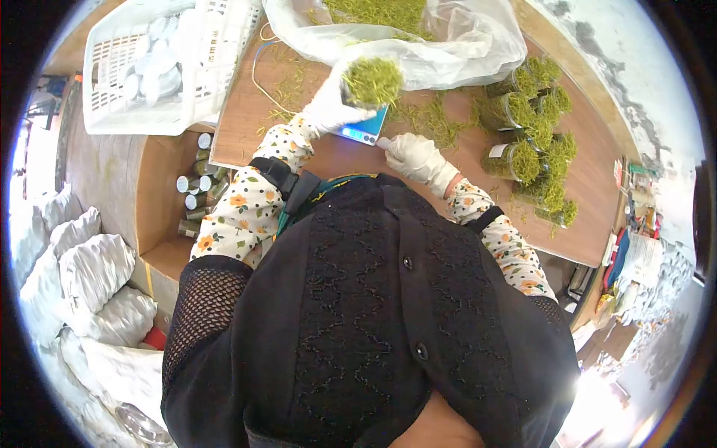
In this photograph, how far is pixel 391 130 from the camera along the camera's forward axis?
1.561 feet

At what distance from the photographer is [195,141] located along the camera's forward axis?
0.93 meters

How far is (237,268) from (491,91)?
657mm

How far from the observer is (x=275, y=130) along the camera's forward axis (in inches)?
12.27

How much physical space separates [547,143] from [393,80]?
1.314 feet

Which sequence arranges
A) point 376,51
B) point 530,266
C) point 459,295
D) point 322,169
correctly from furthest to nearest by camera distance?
point 322,169
point 376,51
point 530,266
point 459,295

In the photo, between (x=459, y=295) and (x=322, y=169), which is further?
(x=322, y=169)

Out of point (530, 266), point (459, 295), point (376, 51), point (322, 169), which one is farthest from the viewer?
point (322, 169)

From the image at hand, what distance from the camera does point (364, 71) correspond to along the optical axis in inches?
11.66

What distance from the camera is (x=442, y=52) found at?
1.115 ft

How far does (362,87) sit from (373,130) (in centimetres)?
16.3

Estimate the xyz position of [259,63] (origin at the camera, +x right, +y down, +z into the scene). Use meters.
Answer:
(-0.236, -0.362, 0.404)

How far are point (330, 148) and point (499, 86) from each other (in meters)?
0.45

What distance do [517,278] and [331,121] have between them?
0.36m

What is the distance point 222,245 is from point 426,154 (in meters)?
0.36

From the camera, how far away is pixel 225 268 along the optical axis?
19.0 cm

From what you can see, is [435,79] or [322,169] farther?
[322,169]

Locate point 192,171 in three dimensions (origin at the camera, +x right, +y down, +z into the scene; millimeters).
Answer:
(-929, -266, 996)

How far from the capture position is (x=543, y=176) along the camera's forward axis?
437mm

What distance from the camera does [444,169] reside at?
38.2 cm

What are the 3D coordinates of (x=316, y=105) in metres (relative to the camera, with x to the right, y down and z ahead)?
(-0.069, -0.176, 0.320)

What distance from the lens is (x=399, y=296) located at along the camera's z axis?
0.517ft

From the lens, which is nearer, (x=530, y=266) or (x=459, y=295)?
(x=459, y=295)
